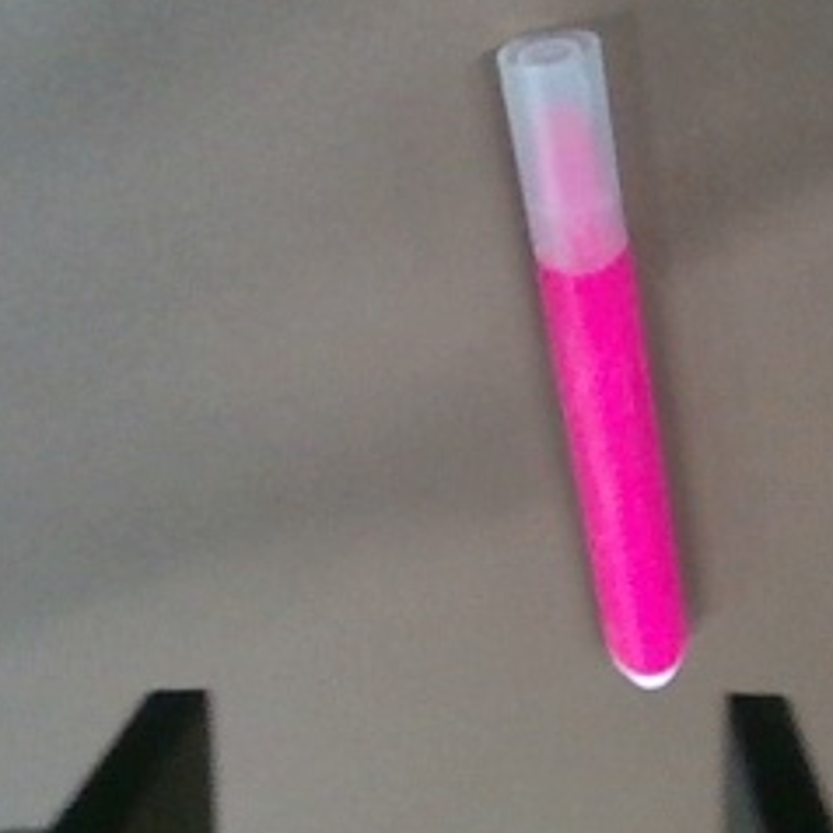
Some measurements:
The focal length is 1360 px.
The pink marker is roughly 1.6 cm across.
